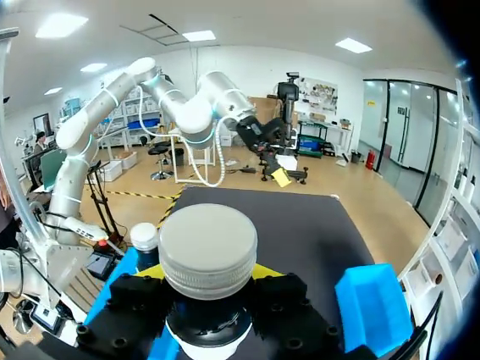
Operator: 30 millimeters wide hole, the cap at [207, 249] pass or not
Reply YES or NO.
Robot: NO.
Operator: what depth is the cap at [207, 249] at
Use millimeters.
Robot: 69
